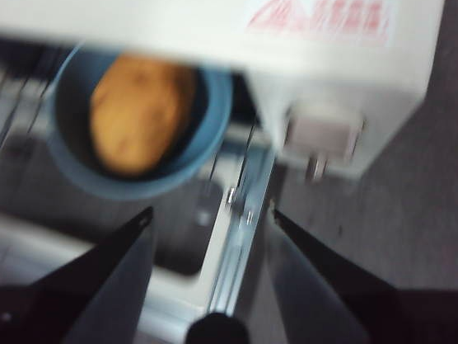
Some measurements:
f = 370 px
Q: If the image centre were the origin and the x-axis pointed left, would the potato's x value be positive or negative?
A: positive
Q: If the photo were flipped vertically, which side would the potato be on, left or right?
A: left
